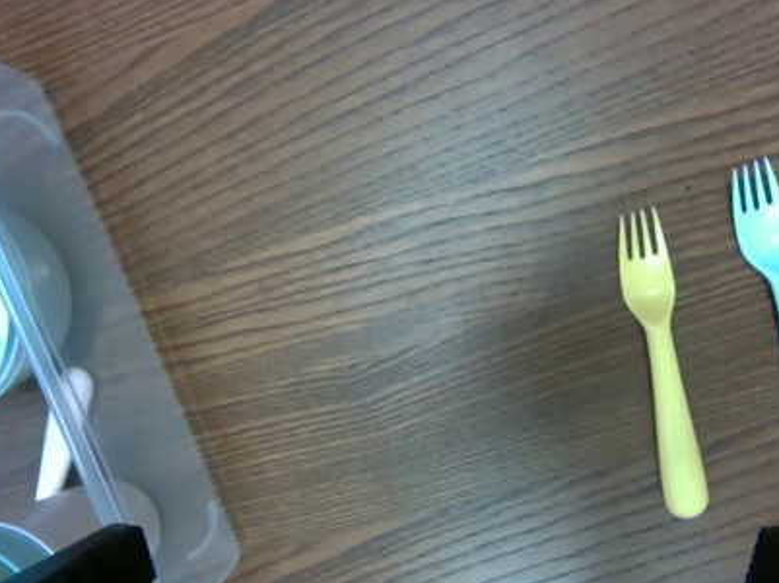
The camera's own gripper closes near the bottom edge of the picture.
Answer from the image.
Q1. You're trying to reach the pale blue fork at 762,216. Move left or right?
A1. right

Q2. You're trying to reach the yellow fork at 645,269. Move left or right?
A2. right

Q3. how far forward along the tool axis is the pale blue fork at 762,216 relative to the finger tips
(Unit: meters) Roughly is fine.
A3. approx. 0.22 m

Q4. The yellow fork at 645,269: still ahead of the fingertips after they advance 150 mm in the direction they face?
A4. yes

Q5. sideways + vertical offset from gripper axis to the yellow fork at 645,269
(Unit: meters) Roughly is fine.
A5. right 0.10 m, down 0.03 m

